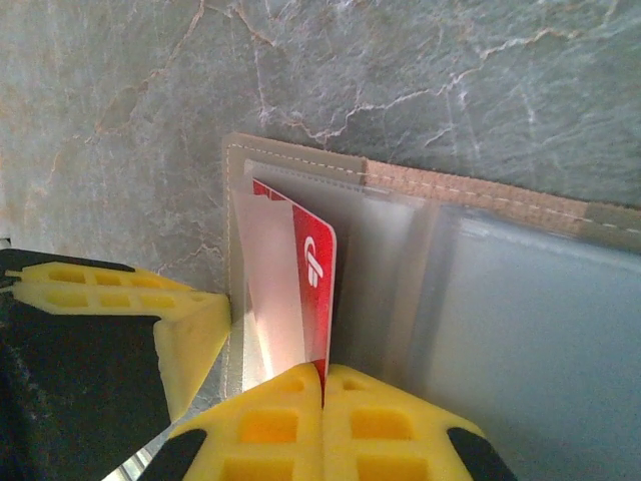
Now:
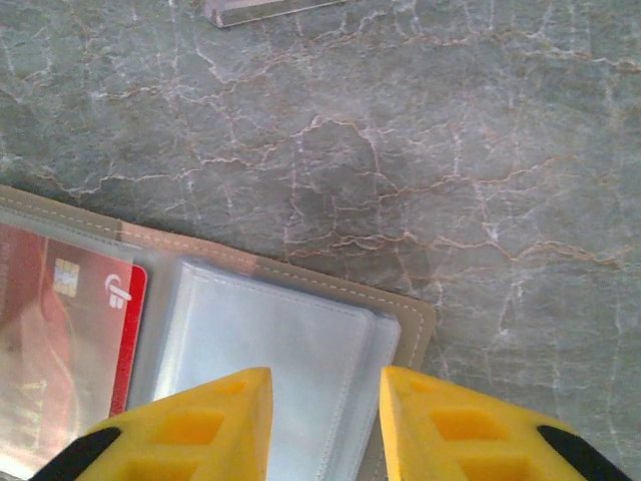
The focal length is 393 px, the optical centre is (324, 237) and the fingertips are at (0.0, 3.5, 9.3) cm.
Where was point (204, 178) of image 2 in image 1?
[487, 82]
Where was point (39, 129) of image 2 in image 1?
[290, 70]
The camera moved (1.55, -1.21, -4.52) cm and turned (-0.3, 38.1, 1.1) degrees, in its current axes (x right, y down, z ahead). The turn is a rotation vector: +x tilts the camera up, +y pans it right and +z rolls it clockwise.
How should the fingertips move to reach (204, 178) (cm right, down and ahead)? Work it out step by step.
Same point in image 1: (487, 82)
Lens distortion: small
Without the rotation = (487, 82) rotated by (0.3, -38.1, -1.1) degrees = (212, 85)
Shift in y = 85 − 178 = -93 px
Pixels from centre = 85 − 237 = -152 px
Depth = (focal length × move down − pixels from centre × move ahead) / shift = (393 × (-1.21) − (-152) × (-4.52)) / (-93) = (-475.53 − 687.04) / (-93) = -1162.57 / (-93) = 12.5 cm
Right of the camera = (x − centre x) × depth / focal length = (204 − 324) × 12.5 / 393 = -3.8 cm
Down from the camera = (y − centre y) × depth / focal length = (178 − 237) × 12.5 / 393 = -1.9 cm
From the fingertips = (right, down, depth) − fingertips = (-3.8, -1.9, 12.5) − (0.0, 3.5, 9.3) = (-3.8, -5.4, 3.2) cm
Between the fingers? no
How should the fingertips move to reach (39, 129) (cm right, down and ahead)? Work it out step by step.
Same point in image 1: (290, 70)
Lens distortion: small
Without the rotation = (290, 70) rotated by (0.3, -38.1, -1.1) degrees = (-49, 10)
Shift in y = 10 − 129 = -119 px
Pixels from centre = 10 − 237 = -227 px
Depth = (focal length × move down − pixels from centre × move ahead) / shift = (393 × (-1.21) − (-227) × (-4.52)) / (-119) = (-475.53 − 1026.04) / (-119) = -1501.57 / (-119) = 12.6 cm
Right of the camera = (x − centre x) × depth / focal length = (39 − 324) × 12.6 / 393 = -9.1 cm
Down from the camera = (y − centre y) × depth / focal length = (129 − 237) × 12.6 / 393 = -3.5 cm
From the fingertips = (right, down, depth) − fingertips = (-9.1, -3.5, 12.6) − (0.0, 3.5, 9.3) = (-9.1, -7.0, 3.3) cm
Between the fingers? no
